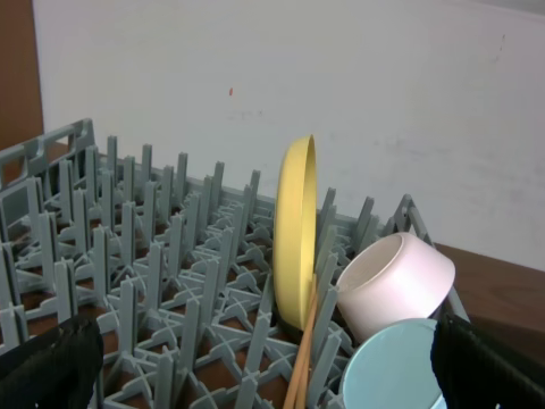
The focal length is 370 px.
The spot at pixel (445,82): how much farther than the spot at pixel (49,333)? Answer in centimetres. Digits only.
=> 45.7
The spot at pixel (101,36): how much farther than the spot at pixel (318,235)? Answer in centimetres. Digits only.
=> 9.6
camera to the spot at pixel (429,165) distance pls
Answer in centimetres. Digits only.
=> 58.2
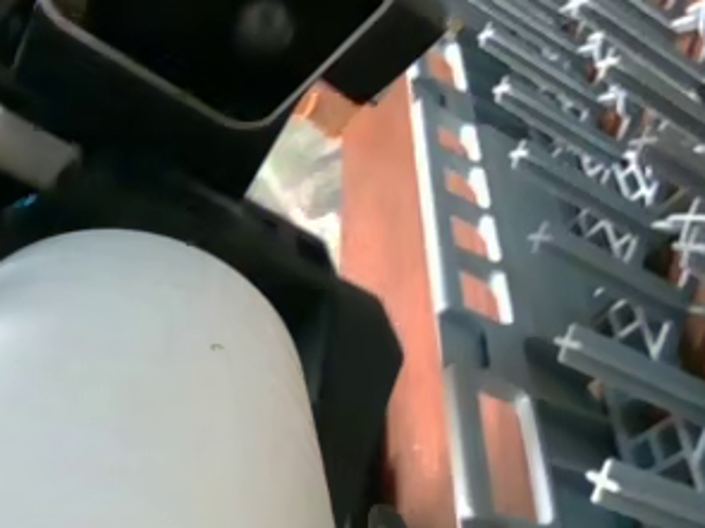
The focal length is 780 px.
The spot at pixel (436,388): how much farther than the spot at pixel (244,237)? Answer in centimetres. Digits only.
=> 35.4
The spot at pixel (388,228): how much farther than the spot at pixel (185,299)? Answer in centimetres. Digits only.
=> 56.4
camera to the spot at pixel (75,514) distance pls
Answer in centimetres. Digits only.
=> 5.4
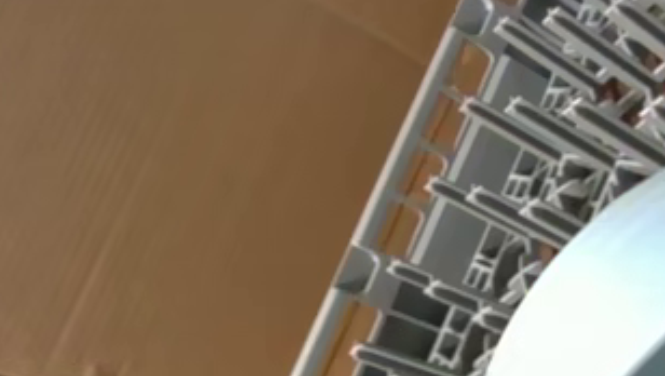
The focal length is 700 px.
The spot at pixel (245,240): how much farther than the spot at pixel (463,299)? Answer in centimetres. Digits only.
=> 19.7
The spot at pixel (188,286): how much farther than the spot at pixel (555,206)? Answer in centimetres. Digits only.
=> 22.8
camera to the spot at pixel (432,232) distance pls
Answer in centimetres. Digits only.
=> 46.2
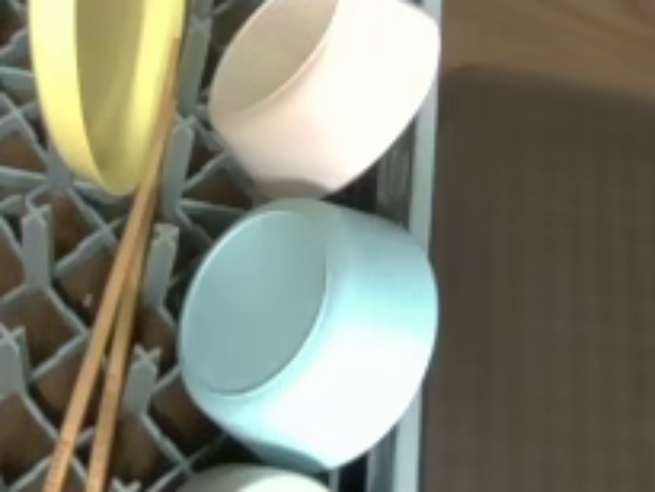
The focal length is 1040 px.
The spot at pixel (500,196): how much farther than the spot at pixel (279,461)? Answer in centimetres. Digits only.
=> 15.1
The spot at pixel (11,228): how much farther than the spot at pixel (228,340)? Answer in centimetres. Digits only.
=> 7.0
camera to the spot at pixel (563,59) distance pls
Answer in centimetres. Digits only.
=> 63.0
